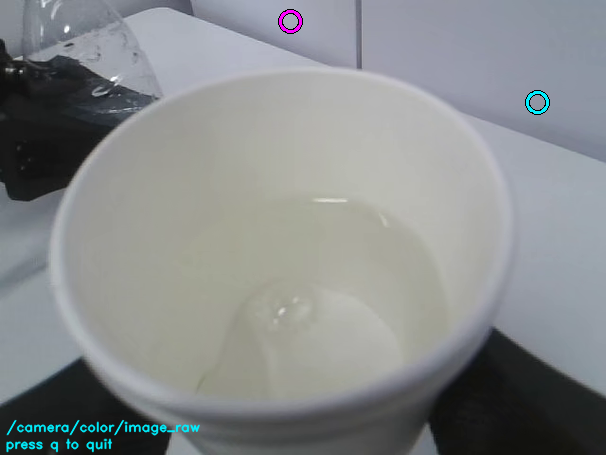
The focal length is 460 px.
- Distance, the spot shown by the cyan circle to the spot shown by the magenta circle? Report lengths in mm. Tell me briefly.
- Straight line: 278 millimetres.
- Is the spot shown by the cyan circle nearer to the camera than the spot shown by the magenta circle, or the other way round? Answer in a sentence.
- The spot shown by the cyan circle is closer.
